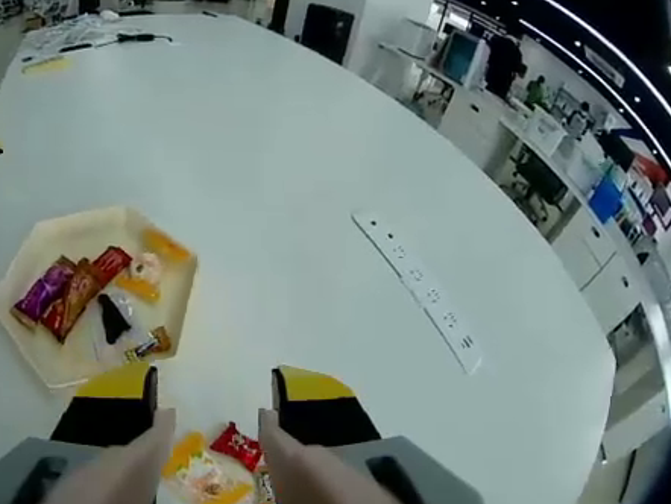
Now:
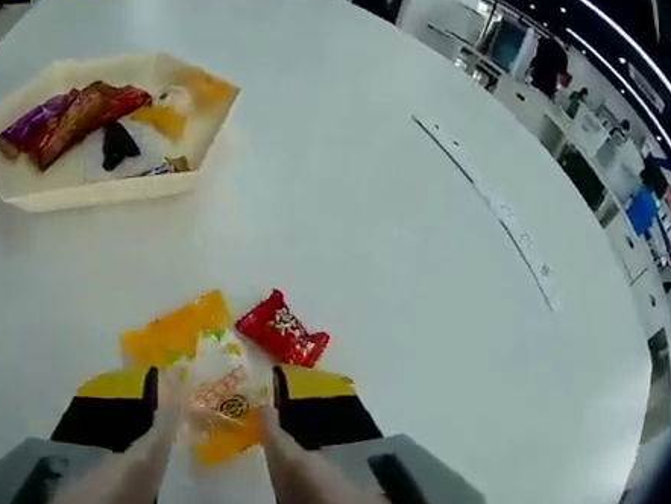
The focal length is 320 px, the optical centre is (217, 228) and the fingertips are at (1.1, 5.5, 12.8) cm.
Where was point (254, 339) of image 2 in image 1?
[222, 452]
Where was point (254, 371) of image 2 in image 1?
[222, 470]
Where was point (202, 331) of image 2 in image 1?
[191, 455]
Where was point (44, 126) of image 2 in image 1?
[53, 306]
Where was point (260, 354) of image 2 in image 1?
[226, 460]
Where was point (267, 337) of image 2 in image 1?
[229, 450]
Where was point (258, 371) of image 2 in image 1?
[225, 469]
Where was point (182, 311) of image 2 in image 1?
[179, 444]
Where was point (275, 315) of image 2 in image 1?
[232, 438]
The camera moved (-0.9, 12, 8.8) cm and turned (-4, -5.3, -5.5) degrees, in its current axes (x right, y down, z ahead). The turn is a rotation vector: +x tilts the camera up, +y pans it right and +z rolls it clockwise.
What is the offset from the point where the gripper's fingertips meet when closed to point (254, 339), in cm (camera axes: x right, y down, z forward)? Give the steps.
Match in image 1: (222, 452)
Lens distortion: too large to triangulate
Estimated depth ≈ 14.6 cm
Right of the camera ≈ 1.7 cm
Down from the camera ≈ 5.3 cm
From the fingertips = (right, down, depth) - fingertips = (1.7, 5.3, 14.6) - (1.1, 5.5, 12.8) = (0.6, -0.2, 1.8) cm
Between the fingers? no
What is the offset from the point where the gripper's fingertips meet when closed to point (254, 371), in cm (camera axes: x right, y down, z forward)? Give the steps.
Match in image 1: (222, 470)
Lens distortion: too large to triangulate
Estimated depth ≈ 13.8 cm
Right of the camera ≈ 1.7 cm
Down from the camera ≈ 6.6 cm
From the fingertips = (right, down, depth) - fingertips = (1.7, 6.6, 13.8) - (1.1, 5.5, 12.8) = (0.6, 1.1, 1.0) cm
Between the fingers? maybe
